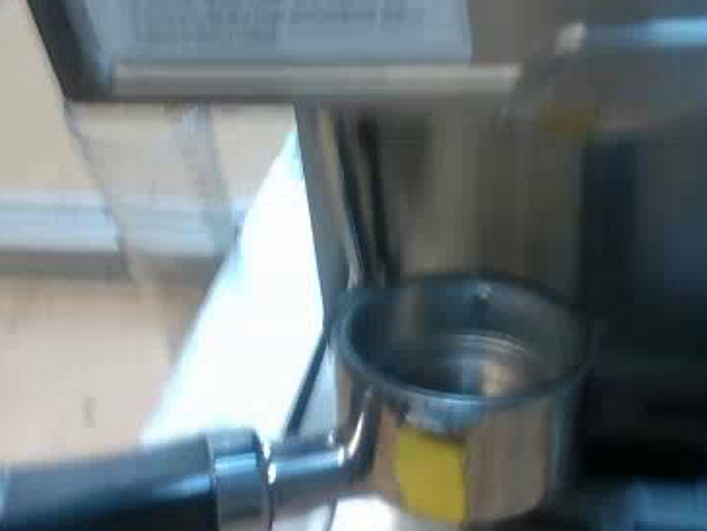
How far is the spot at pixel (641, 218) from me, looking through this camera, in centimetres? roughly 35.6 cm
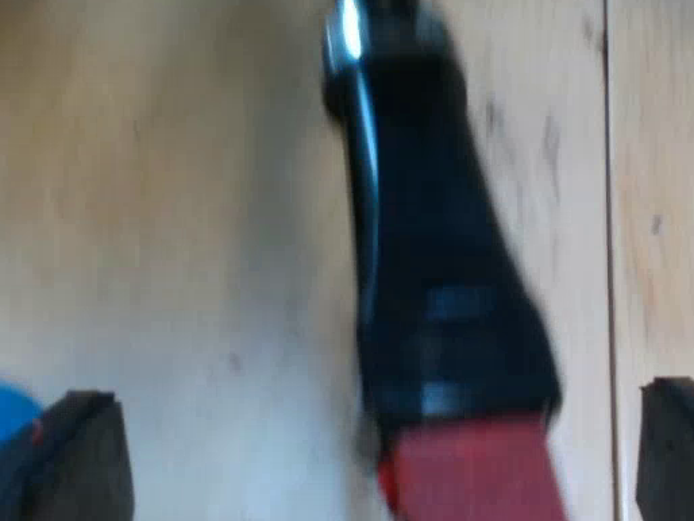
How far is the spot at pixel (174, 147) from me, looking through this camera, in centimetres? roughly 30.8 cm
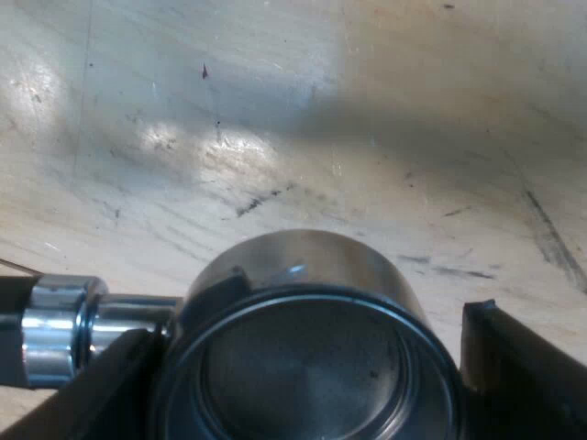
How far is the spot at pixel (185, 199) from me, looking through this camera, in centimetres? roughly 26.6 cm
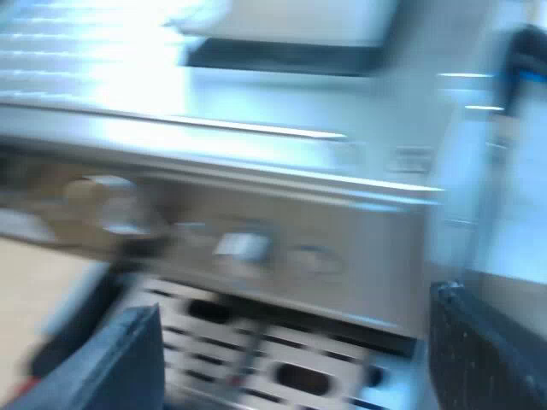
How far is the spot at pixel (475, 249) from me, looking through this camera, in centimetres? roughly 44.5 cm
